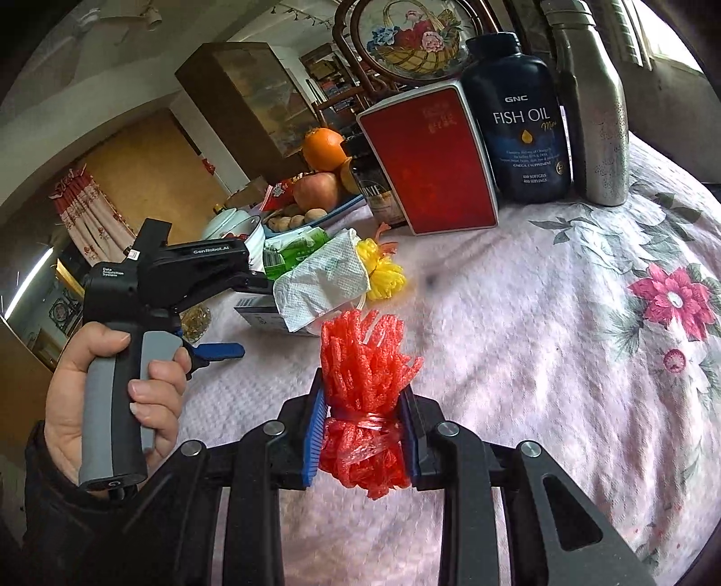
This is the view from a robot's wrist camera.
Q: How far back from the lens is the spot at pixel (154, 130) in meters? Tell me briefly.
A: The spot at pixel (154, 130) sits about 1.5 meters away.
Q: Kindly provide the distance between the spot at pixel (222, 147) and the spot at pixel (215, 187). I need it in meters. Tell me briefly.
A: Best guess: 0.4 meters.
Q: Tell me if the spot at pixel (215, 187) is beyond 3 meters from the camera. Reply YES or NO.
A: NO.
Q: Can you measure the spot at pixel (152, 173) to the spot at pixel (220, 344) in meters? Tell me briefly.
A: approx 2.2 meters
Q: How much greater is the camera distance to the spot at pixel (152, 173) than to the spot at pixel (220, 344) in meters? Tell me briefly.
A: About 1.3 meters further away.
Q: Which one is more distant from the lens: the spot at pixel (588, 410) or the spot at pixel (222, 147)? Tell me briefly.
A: The farther one is the spot at pixel (222, 147).
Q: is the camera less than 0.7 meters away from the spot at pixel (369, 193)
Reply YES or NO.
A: YES.
